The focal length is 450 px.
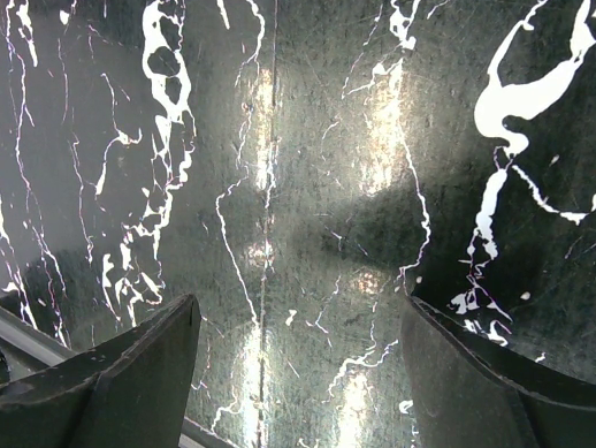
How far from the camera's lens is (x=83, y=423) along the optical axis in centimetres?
7.0

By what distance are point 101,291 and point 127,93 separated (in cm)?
11.4

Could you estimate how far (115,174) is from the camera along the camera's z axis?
0.21m

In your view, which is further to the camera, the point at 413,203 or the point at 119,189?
the point at 119,189

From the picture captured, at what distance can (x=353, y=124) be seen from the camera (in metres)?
0.14

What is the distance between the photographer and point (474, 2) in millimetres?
116

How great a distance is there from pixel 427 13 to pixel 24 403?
0.13 metres

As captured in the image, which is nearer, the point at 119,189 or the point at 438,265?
the point at 438,265

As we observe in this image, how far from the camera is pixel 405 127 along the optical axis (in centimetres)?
13.5

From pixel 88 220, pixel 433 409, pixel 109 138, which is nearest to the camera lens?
pixel 433 409

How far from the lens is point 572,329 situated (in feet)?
0.41

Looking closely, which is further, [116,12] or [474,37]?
[116,12]

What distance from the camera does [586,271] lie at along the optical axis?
4.66 inches

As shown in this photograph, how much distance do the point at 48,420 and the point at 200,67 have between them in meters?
0.14

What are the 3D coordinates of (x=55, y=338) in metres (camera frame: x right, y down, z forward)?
(-0.162, 0.076, 0.298)

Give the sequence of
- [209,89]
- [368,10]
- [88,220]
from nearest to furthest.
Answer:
[368,10] → [209,89] → [88,220]

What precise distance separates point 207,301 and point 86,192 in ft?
0.29

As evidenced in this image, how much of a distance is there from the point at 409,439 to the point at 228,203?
11.4 centimetres

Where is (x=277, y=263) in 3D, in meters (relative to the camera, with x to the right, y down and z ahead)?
(-0.008, 0.015, 0.176)

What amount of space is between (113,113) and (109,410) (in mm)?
156

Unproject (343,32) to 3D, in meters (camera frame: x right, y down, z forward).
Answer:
(0.014, -0.057, 0.137)

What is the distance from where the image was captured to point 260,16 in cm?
15.1

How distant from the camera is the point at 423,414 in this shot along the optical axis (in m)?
0.12
